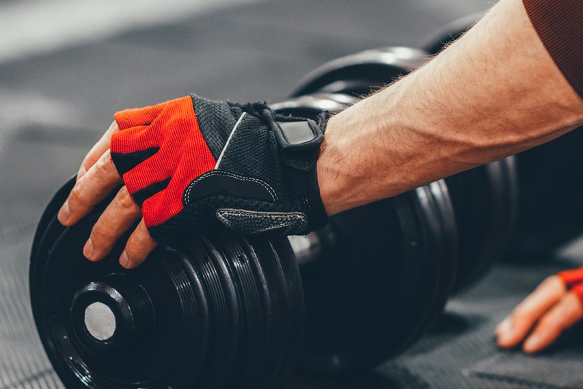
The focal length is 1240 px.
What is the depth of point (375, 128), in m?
0.919
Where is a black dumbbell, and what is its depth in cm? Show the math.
Pixel: (236, 310)
Endpoints: (49, 352), (452, 260)
Apparent size = sqrt((452 - 49)^2 + (352 - 260)^2) = 413 px
Real size ≈ 32.1 cm
Distance from the camera = focal length * real size / apparent size = 1240 * 32.1 / 413 = 96.4 cm
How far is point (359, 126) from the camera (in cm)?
93.4
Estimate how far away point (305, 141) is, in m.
0.933
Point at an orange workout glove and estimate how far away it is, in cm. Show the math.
Pixel: (220, 167)
Endpoints: (111, 152), (316, 182)
Apparent size = sqrt((316 - 111)^2 + (182 - 152)^2) = 207 px
Real size ≈ 15.2 cm
Distance from the camera = focal length * real size / apparent size = 1240 * 15.2 / 207 = 91.1 cm
